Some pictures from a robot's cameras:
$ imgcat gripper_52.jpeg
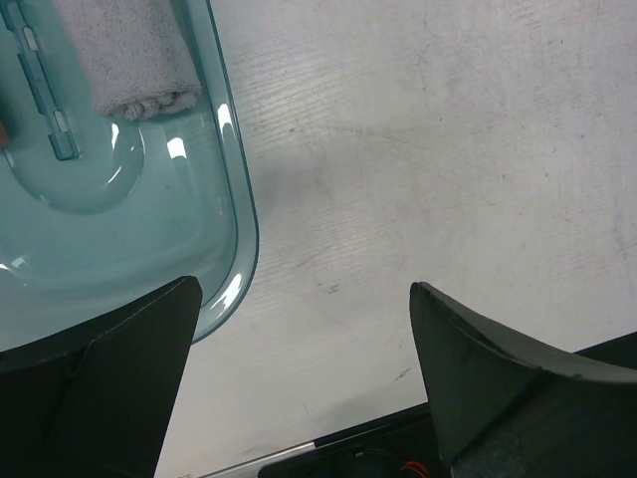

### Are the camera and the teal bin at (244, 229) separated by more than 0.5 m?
No

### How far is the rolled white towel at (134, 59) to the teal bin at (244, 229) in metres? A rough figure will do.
0.11 m

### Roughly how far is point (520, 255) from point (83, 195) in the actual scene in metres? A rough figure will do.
0.35 m

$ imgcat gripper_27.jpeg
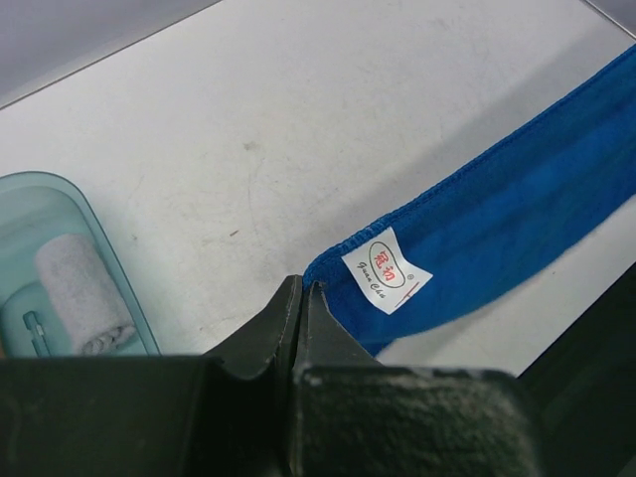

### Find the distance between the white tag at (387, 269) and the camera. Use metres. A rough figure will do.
0.15 m

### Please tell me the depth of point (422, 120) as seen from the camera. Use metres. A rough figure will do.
0.56 m

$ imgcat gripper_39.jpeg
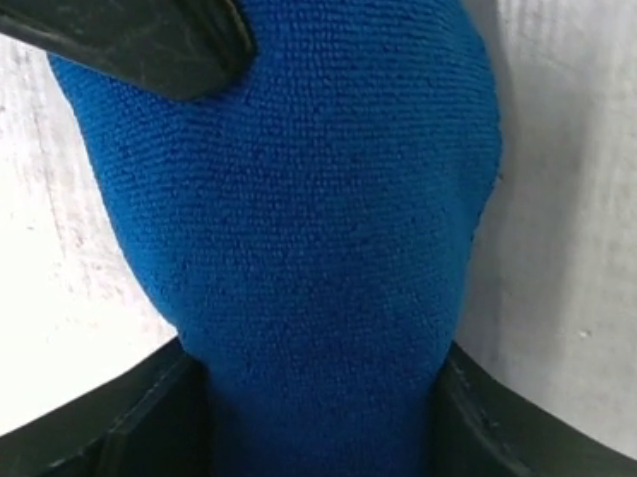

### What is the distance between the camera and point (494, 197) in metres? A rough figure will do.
0.14 m

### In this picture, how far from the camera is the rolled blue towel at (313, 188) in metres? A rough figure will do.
0.10 m

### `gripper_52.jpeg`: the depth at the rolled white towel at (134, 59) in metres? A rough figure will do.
0.22 m

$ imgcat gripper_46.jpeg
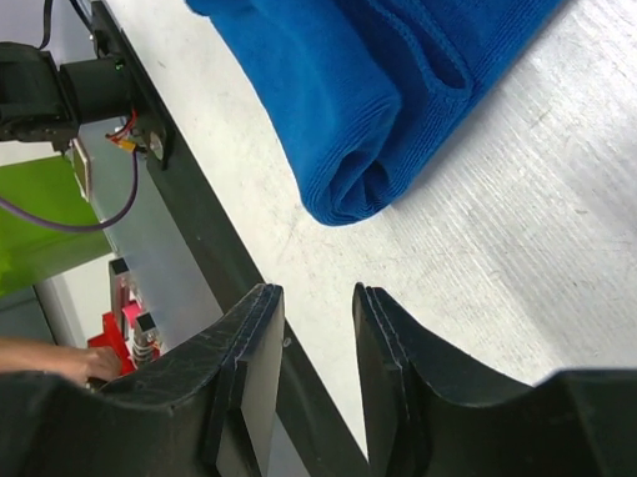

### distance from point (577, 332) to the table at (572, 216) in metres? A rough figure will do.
0.05 m

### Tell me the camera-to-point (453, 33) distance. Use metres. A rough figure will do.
0.18 m

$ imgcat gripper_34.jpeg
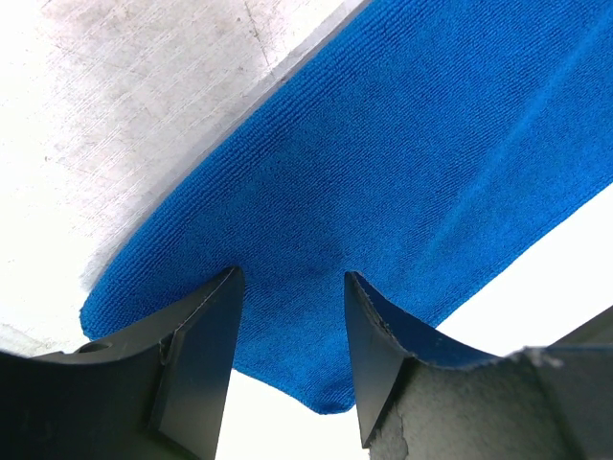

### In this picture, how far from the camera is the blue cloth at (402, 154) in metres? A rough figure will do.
0.14 m

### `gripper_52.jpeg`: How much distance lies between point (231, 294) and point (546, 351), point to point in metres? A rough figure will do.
0.18 m

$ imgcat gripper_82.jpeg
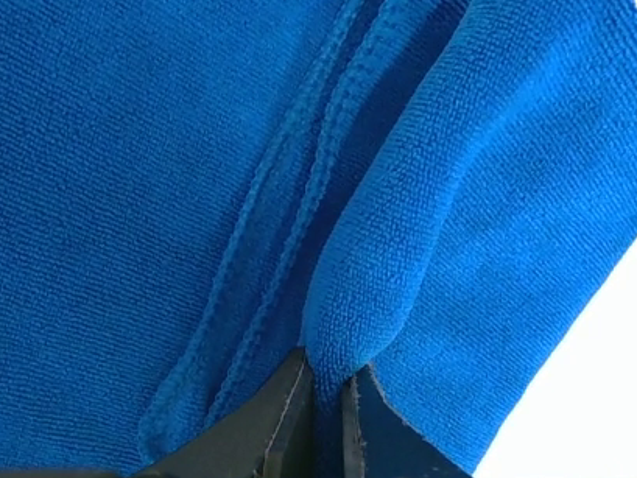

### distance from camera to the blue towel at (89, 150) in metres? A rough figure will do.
0.14 m

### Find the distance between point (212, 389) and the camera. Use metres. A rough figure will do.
0.15 m

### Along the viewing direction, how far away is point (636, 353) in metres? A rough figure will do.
0.25 m

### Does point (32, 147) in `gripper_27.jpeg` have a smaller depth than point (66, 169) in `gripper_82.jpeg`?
No

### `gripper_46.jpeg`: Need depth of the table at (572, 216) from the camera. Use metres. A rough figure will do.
0.17 m

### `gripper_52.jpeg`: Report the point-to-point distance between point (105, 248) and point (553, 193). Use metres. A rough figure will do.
0.36 m

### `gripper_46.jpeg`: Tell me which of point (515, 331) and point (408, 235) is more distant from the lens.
Point (408, 235)

